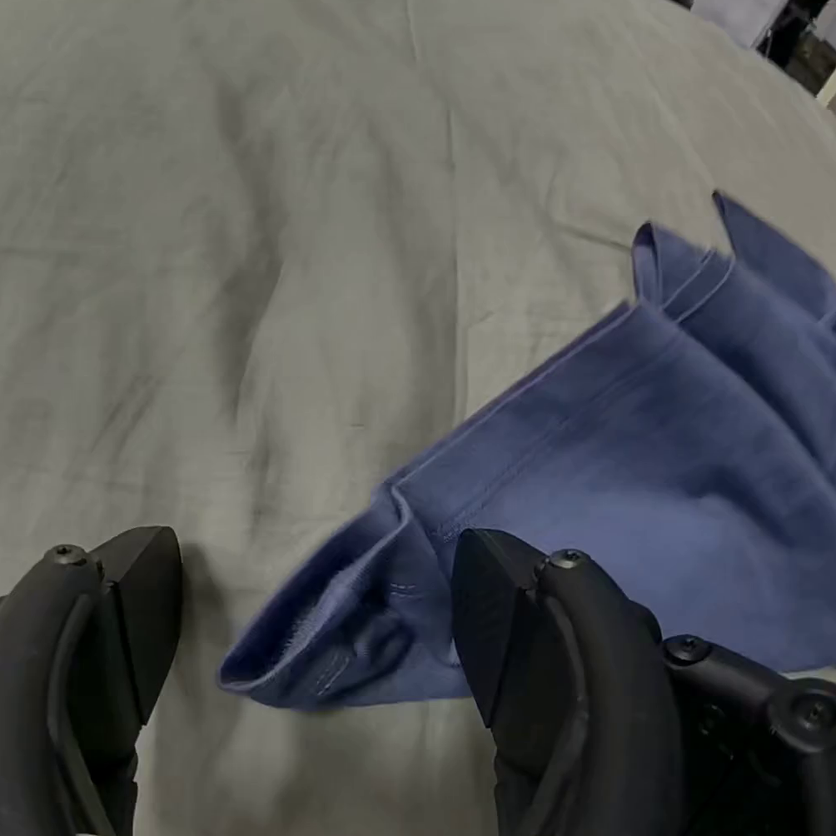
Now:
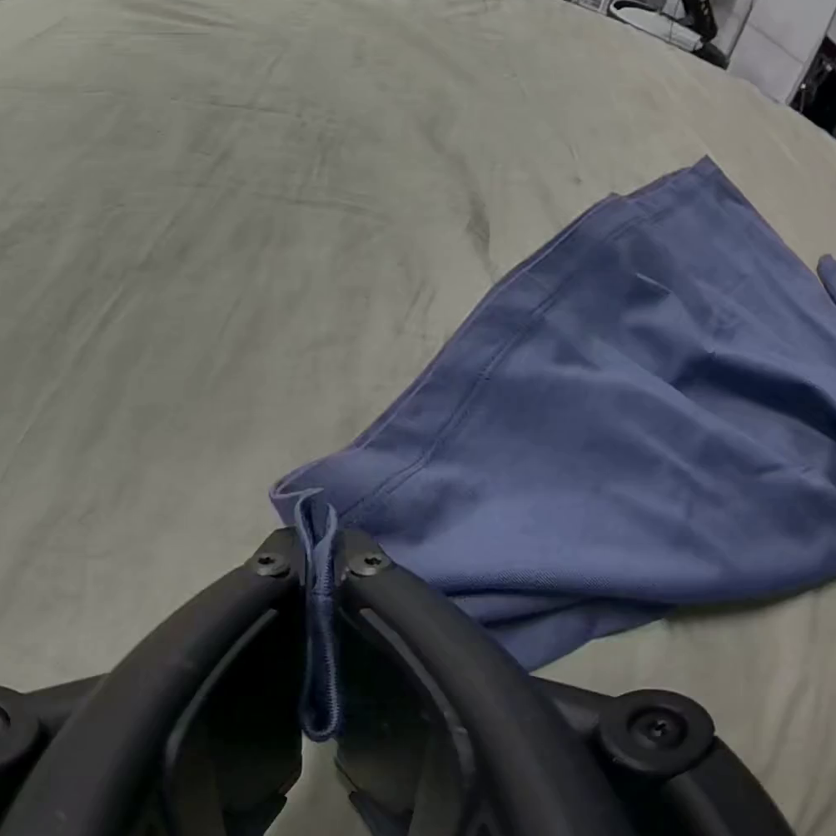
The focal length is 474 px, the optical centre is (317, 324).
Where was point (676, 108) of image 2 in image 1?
[628, 51]
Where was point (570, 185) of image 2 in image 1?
[443, 173]
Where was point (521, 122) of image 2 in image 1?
[389, 76]
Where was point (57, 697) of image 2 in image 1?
on the gripper
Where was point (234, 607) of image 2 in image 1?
on the gripper
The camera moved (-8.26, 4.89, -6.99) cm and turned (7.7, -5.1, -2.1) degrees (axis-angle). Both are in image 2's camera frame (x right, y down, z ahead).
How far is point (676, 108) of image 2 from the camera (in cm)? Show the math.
In image 1: (628, 51)
Lens distortion: too large to triangulate
Depth ~ 39.4 cm
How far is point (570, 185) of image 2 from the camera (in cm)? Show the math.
In image 1: (443, 173)
Lens distortion: too large to triangulate
Depth ~ 24.9 cm
